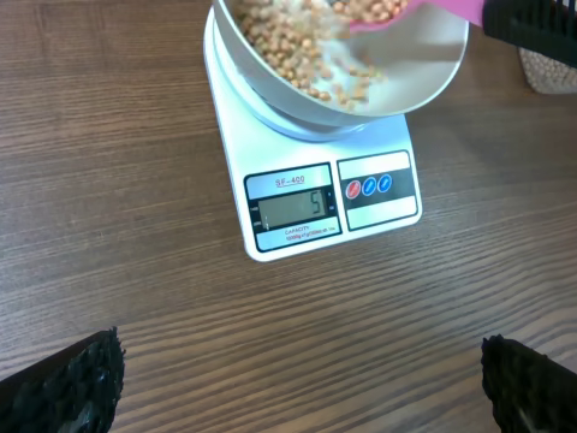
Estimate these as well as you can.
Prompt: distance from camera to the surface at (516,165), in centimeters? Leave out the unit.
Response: 37.9

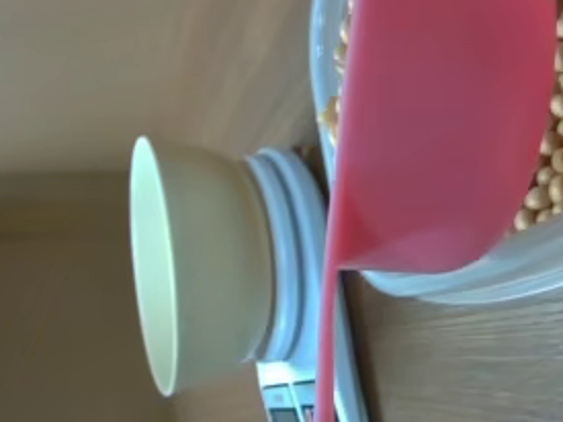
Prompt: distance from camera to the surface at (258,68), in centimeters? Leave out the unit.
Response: 53.2

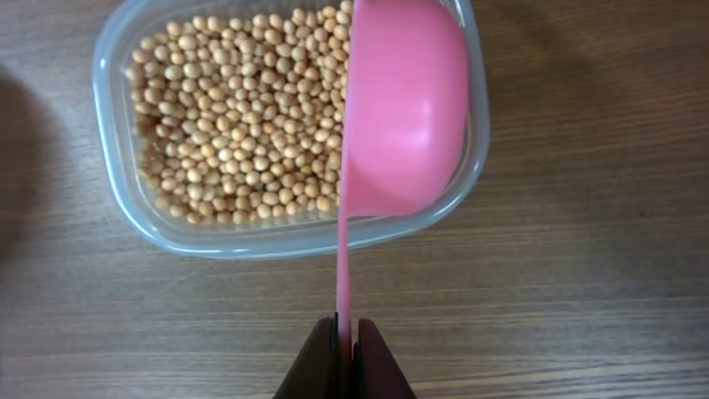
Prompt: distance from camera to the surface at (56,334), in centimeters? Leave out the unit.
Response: 26.2

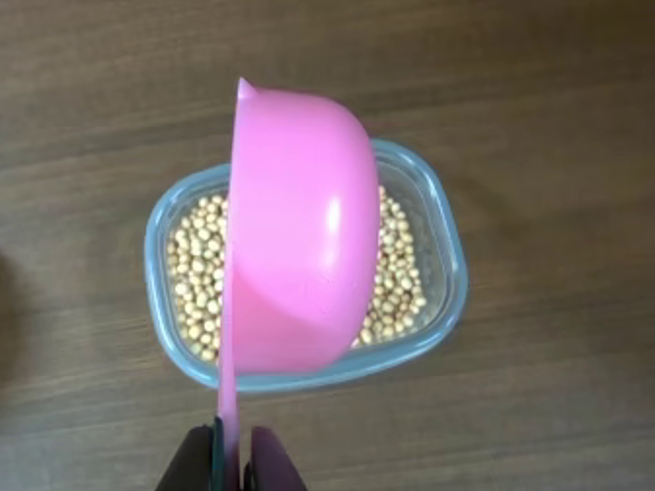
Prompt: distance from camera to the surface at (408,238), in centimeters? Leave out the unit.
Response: 37.1

